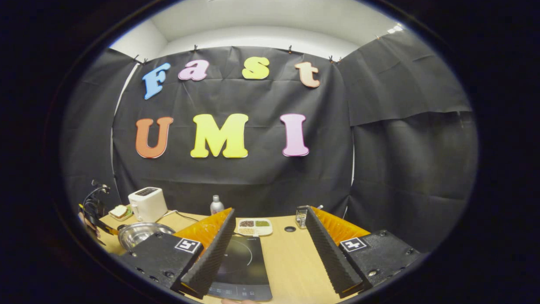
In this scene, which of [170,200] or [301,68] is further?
[301,68]

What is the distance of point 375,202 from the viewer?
621mm

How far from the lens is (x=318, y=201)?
2.798 ft

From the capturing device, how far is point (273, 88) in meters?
0.89

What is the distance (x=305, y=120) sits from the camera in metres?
0.88

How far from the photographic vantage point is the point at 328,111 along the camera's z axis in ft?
2.98

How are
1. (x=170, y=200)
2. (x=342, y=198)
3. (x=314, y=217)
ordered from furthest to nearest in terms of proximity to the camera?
(x=342, y=198), (x=170, y=200), (x=314, y=217)

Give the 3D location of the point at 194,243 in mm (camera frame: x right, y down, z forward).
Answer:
(-49, 67, 62)

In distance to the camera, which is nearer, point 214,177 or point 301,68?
point 214,177

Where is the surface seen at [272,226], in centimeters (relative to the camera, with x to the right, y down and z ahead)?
(1.4, 40.1, 58.5)

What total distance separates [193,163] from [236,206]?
0.41 meters

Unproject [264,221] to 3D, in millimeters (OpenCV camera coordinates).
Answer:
(-29, 392, 627)

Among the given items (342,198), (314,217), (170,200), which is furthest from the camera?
(342,198)

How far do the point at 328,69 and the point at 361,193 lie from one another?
3.763 ft

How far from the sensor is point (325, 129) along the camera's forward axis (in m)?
0.90

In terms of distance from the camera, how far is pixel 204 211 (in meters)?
0.76

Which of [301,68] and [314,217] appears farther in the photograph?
[301,68]

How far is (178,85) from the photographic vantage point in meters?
0.75

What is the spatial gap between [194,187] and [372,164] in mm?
1122

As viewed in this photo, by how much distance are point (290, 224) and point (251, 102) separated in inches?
33.06

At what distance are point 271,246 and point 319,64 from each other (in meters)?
1.45

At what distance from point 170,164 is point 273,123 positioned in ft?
2.40

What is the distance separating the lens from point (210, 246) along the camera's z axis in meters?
0.07
